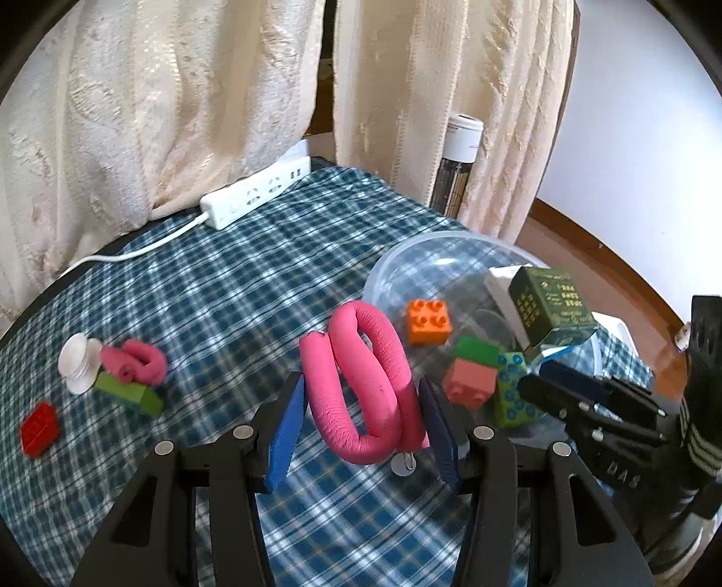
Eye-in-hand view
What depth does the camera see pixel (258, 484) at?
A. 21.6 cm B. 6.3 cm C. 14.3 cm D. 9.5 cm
B.

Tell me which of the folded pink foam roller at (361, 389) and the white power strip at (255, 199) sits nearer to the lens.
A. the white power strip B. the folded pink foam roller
B.

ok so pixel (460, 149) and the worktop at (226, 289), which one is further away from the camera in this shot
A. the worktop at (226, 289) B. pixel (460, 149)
B.

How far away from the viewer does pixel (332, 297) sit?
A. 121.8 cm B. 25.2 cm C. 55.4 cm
B.

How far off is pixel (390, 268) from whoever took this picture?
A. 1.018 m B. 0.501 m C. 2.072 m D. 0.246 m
D.

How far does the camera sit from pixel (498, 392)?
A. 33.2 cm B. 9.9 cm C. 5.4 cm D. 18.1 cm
D.

